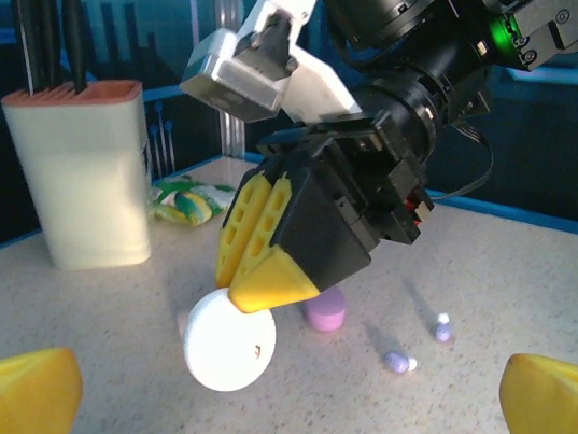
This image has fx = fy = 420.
* **the surface at (405,424) z distance from camera:** 32 cm
* **the tiny lilac earbuds near (399,363) distance from lens:** 36 cm
* **far object the surface at (187,189) vs the cream knife block near (79,180):** the surface at (187,189)
* **the surface at (326,191)–the tiny lilac earbuds near (399,363) distance:** 23 cm
* **the surface at (87,354) depth estimate:** 38 cm
* **real distance the cream knife block near (79,180) to the surface at (405,424):** 40 cm
* **more distant of the surface at (326,191) / the surface at (348,372):** the surface at (348,372)
* **viewer distance to the surface at (531,98):** 64 cm
